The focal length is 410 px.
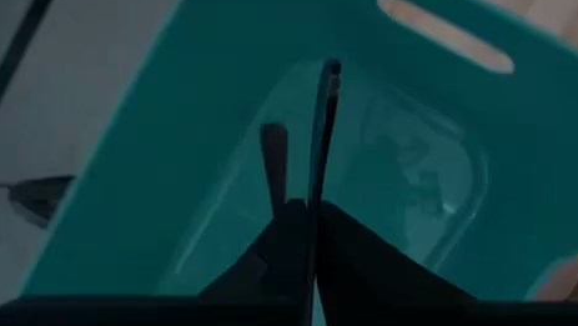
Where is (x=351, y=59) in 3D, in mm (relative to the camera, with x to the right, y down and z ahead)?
(38, -64, 247)

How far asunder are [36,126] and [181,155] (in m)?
1.303

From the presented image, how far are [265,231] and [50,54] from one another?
144.7 centimetres

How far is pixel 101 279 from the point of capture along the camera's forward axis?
21.2 centimetres

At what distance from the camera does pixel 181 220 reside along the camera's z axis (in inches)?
10.17

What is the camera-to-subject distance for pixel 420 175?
24.9cm

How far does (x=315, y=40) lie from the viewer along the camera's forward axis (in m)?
0.230

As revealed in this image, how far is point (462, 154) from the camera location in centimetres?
24.3

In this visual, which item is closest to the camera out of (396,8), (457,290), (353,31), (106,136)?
(457,290)

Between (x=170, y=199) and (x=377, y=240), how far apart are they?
0.573 ft

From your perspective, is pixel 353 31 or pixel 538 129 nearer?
pixel 538 129

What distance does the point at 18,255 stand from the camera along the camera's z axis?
1.297m

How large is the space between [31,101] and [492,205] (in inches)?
56.26

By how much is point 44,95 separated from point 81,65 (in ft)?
0.545

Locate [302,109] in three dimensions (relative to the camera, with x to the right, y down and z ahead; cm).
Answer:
(0.9, -3.5, 26.3)

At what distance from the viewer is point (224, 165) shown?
26.5cm

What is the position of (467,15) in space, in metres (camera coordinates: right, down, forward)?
(0.064, -0.053, 0.143)

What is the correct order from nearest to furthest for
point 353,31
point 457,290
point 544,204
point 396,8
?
1. point 457,290
2. point 544,204
3. point 353,31
4. point 396,8

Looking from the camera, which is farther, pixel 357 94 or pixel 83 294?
pixel 357 94

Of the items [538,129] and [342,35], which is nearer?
[538,129]

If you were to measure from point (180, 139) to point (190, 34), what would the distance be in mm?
60

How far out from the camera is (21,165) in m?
1.288

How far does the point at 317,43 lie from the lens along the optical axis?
0.767ft
